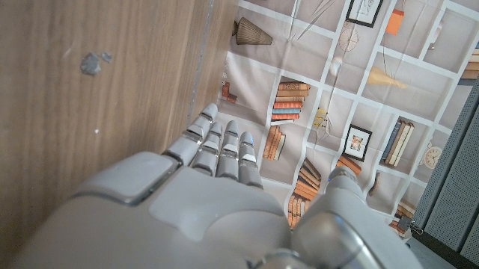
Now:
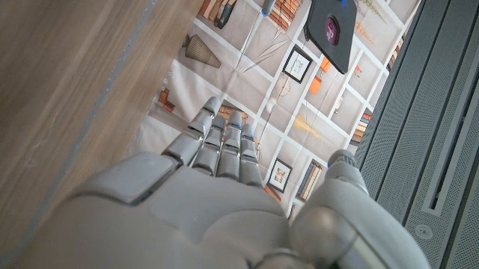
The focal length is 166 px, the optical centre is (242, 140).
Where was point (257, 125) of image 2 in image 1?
[322, 94]
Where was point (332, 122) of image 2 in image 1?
[426, 63]
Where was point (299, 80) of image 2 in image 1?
[371, 23]
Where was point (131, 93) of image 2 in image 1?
[205, 96]
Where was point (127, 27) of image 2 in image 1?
[199, 39]
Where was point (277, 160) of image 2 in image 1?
[351, 126]
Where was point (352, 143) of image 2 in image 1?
[462, 83]
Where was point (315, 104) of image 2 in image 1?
[397, 47]
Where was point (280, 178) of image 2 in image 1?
[357, 145]
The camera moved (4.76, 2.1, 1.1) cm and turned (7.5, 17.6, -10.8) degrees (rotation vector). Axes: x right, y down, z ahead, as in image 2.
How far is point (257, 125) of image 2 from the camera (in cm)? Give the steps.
Match in image 1: (322, 94)
Lens distortion: small
With the camera's turn undone = (322, 94) rotated by (-7.5, -17.6, 10.8) degrees = (269, 129)
Disparity in x = 269 − 257 = 12 px
Pixels from centre = 269 − 242 = 27 px
Depth = (focal length × move right − pixels from centre × move ahead) ÷ disparity = (166 × 4.76 − 27 × 1.1) ÷ 12 = (790.16 − 29.7) ÷ 12 = 760.46 ÷ 12 = 63.4 cm
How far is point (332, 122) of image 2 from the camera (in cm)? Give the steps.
Match in image 1: (426, 63)
Lens distortion: small, but non-square pixels can throw off triangulation
Depth ≈ 74.1 cm
